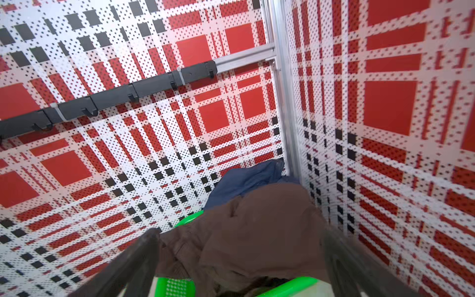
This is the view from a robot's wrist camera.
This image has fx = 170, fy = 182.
How far is the brown cloth located at (254, 237) beyond where the jaws currently end, along the gripper axis? Tell me briefly. About 19.4 cm along the axis.
How far is the green basket located at (175, 285) beyond where the jaws currently end, along the gripper axis? Tell me briefly. About 13.9 cm along the axis.
How far left/right must the TCP travel to sit in line with the green basket located at (175, 285)? Reply in plain English. Roughly 14.3 cm to the left for the green basket located at (175, 285).
In this wrist-cam shot, is the brown cloth located at (254, 237) on the left or the right side of the fingers? Tell me briefly. I'd say right.
Should the gripper go up or down in the onboard camera view so it's aimed squarely at the green basket located at (175, 285)? Tell me briefly. The answer is down.
